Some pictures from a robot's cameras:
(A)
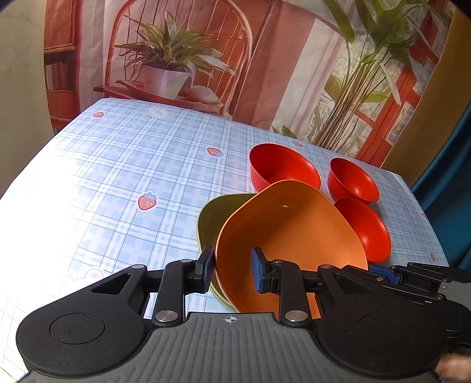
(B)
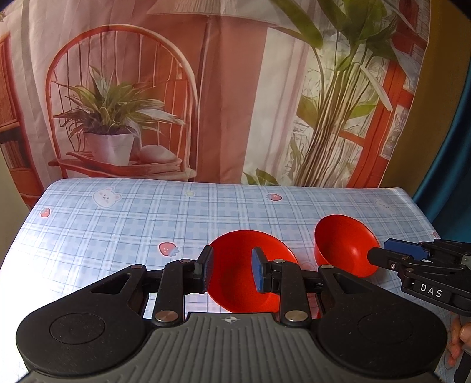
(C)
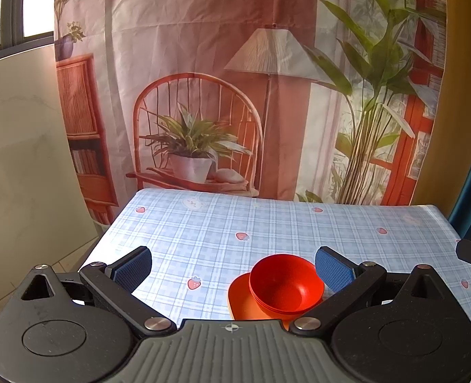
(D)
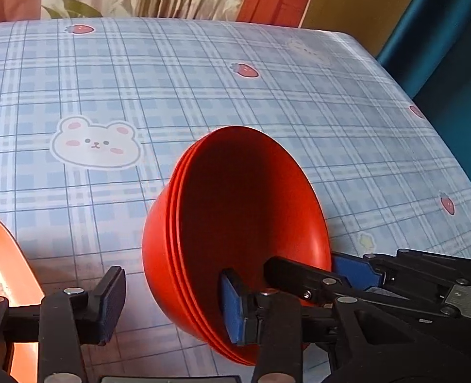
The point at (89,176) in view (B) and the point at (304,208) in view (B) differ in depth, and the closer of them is the point at (304,208) in view (B).
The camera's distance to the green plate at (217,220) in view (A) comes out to 0.252 m.
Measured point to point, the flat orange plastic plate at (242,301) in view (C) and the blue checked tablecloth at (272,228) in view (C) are 0.224 m apart.
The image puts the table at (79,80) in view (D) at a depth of 0.288 m.
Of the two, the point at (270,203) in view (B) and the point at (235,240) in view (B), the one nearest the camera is the point at (235,240) in view (B).
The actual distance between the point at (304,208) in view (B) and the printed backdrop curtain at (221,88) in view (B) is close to 0.289 m.
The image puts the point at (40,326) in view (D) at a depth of 0.072 m.
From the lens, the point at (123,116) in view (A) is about 0.402 m away.
